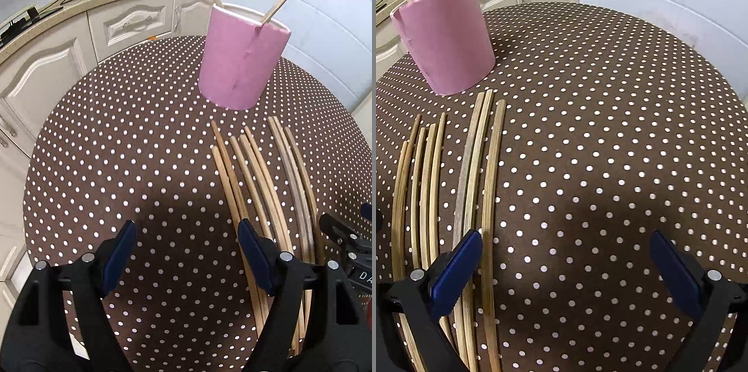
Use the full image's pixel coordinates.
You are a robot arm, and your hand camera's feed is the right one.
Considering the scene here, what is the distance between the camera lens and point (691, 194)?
129 millimetres

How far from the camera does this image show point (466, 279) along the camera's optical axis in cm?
8.8

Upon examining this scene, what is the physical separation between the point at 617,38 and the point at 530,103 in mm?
143

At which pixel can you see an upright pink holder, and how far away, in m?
(445, 37), 0.115 m

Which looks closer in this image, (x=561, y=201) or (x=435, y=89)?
(x=561, y=201)

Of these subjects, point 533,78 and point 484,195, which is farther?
point 533,78

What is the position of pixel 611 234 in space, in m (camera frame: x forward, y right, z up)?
(0.123, 0.030, -0.030)

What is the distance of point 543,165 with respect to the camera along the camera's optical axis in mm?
140

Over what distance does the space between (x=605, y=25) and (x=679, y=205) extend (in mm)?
236

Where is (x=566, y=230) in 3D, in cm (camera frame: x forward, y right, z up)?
(12.5, 0.2, -2.7)

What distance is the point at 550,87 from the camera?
0.544ft

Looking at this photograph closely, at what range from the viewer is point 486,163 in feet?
0.469

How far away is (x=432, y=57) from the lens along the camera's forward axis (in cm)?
12.6

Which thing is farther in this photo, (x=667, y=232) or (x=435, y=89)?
(x=435, y=89)

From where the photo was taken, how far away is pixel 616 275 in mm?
114

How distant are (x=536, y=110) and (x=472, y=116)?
53 millimetres

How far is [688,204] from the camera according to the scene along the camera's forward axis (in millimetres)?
126

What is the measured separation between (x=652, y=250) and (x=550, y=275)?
2.38 inches
